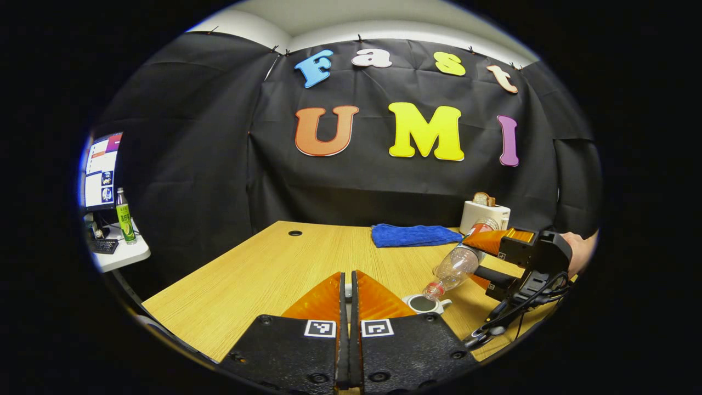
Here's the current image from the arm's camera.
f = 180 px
Depth estimate for pixel (x=411, y=120), please. (in cm)
63
Compute the depth of pixel (x=217, y=174) in camera coordinates. (in cm)
57
For this image, determine the depth of pixel (x=461, y=151). (in cm)
61
In this image, which is closer: pixel (x=326, y=162) or pixel (x=354, y=266)?
pixel (x=354, y=266)
Give me the direct distance from pixel (x=326, y=162) to pixel (x=217, y=174). (in cm)
49
Given pixel (x=341, y=246) and pixel (x=327, y=75), return the one farther from the camera.
pixel (x=327, y=75)
